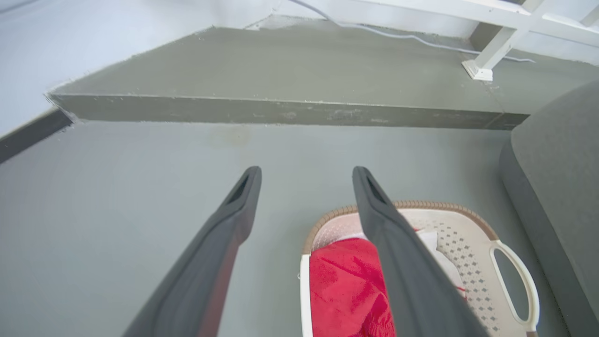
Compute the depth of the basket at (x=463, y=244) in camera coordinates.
357 mm
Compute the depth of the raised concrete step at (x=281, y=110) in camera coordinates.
497 mm
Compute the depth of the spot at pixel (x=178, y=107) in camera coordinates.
462 mm
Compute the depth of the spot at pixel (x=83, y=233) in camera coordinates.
364 mm
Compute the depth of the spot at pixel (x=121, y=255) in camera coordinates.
358 mm
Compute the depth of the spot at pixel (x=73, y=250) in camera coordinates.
349 mm
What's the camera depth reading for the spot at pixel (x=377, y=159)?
530 mm
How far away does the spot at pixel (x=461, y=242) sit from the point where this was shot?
361 mm
